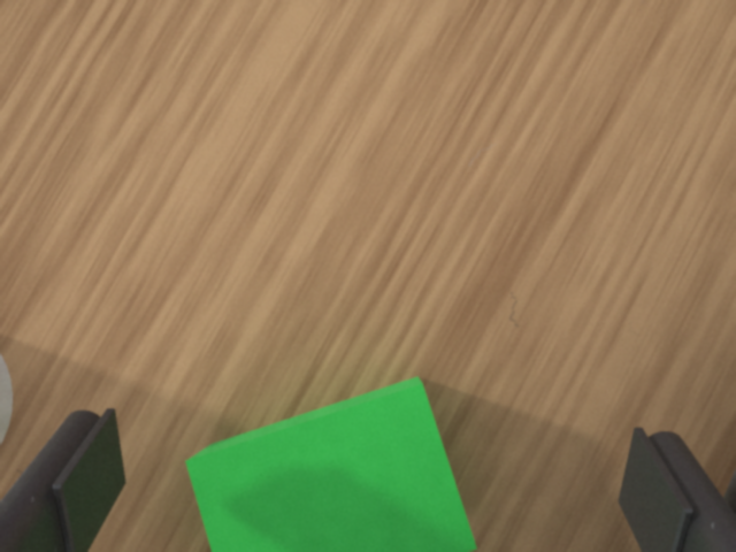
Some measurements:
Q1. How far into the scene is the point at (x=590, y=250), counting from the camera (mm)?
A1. Roughly 167 millimetres

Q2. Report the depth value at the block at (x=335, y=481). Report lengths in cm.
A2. Roughly 14.3 centimetres

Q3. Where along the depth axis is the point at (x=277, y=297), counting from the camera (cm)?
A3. Roughly 16.9 centimetres

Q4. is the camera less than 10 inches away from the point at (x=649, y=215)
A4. Yep

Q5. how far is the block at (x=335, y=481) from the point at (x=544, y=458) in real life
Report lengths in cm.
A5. Roughly 5.6 centimetres

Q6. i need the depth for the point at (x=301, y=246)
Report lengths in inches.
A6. Roughly 6.7 inches

